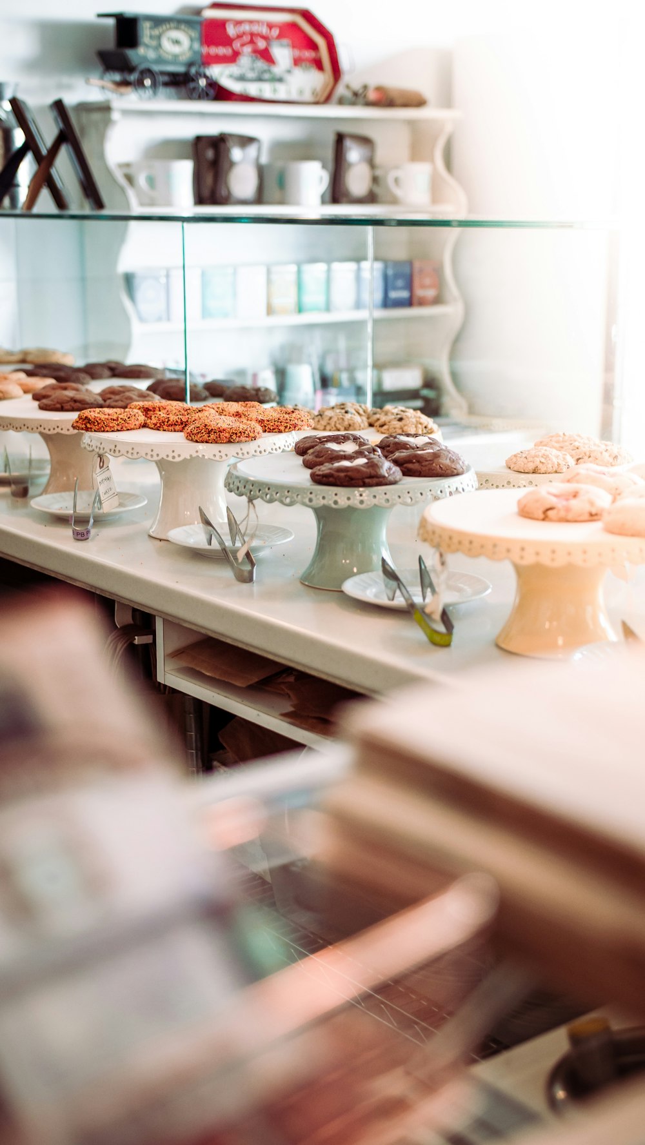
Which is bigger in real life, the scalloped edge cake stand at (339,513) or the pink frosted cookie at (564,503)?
scalloped edge cake stand
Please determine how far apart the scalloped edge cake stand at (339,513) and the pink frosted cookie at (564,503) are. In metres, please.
0.34
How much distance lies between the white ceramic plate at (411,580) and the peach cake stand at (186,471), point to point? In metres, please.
0.40
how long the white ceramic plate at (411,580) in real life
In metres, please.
0.16
